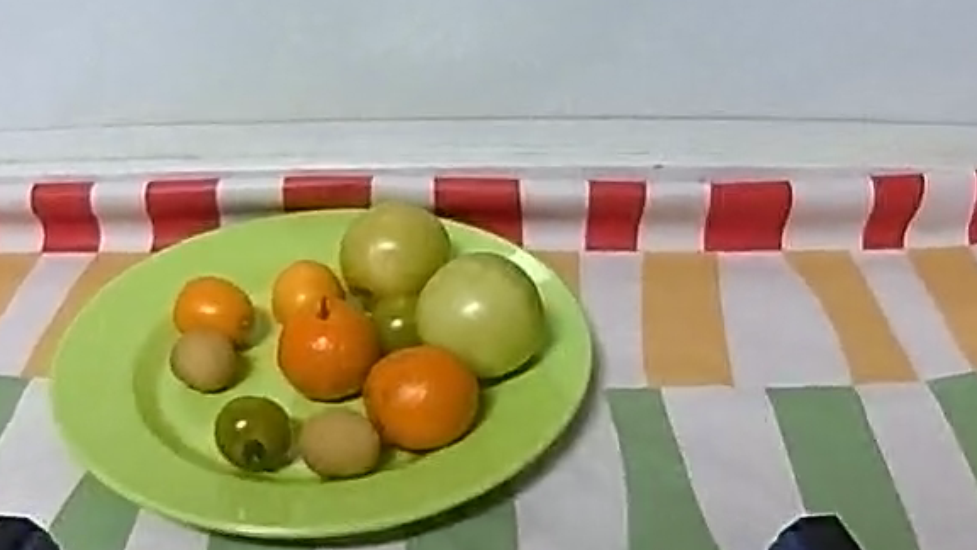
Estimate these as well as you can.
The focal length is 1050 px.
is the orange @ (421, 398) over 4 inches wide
no
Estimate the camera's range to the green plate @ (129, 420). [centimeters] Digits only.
39
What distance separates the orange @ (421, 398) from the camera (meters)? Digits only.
0.37
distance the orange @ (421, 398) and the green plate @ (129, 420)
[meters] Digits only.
0.12
